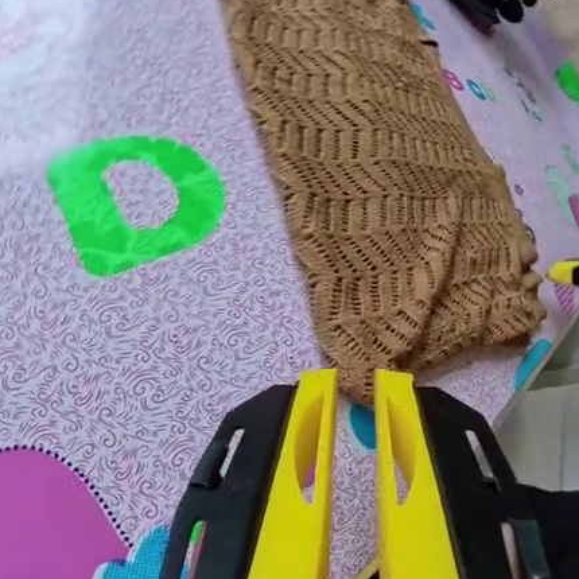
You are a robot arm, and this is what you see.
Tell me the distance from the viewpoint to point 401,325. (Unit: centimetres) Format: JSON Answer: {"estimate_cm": 26.5}
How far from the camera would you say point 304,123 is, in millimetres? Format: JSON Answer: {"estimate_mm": 311}
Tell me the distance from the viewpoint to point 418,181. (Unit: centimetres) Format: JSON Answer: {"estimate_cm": 35.3}
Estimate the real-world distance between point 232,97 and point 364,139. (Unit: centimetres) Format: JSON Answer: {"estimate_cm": 11.9}
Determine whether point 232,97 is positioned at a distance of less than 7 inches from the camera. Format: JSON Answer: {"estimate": false}
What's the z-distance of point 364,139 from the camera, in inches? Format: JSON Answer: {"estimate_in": 13.1}
